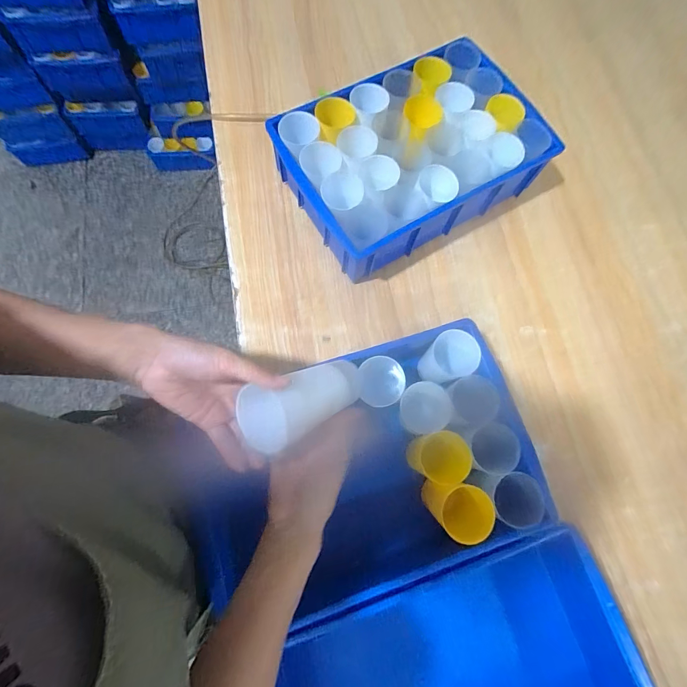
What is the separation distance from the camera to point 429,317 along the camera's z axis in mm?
585

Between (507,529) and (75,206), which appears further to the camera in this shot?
(75,206)

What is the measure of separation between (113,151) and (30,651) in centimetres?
168.0

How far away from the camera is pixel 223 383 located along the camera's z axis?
1.093ft

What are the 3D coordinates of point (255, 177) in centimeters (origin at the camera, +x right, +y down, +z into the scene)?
(-15.4, -29.1, 62.3)

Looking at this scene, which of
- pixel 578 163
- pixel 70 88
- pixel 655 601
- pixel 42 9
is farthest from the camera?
pixel 70 88

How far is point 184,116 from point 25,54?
440 millimetres

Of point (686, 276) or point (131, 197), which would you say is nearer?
point (686, 276)

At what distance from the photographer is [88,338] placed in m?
0.296

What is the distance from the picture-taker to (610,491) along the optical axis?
524 mm

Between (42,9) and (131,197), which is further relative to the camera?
(131,197)

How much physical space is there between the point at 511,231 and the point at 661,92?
463mm

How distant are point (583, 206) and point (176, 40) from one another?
128.2 cm

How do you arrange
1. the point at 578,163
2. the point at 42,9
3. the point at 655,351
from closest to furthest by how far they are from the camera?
1. the point at 655,351
2. the point at 578,163
3. the point at 42,9

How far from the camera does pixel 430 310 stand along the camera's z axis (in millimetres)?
588

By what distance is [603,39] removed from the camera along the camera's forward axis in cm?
73.1

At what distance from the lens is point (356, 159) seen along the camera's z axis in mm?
523

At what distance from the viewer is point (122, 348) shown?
29.7cm

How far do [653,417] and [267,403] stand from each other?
597mm

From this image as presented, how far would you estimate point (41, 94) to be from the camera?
1170mm

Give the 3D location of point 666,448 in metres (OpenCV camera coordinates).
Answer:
(0.497, 0.162, 0.545)

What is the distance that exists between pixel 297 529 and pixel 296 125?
538mm

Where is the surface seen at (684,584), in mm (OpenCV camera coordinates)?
(480, 339, 499)
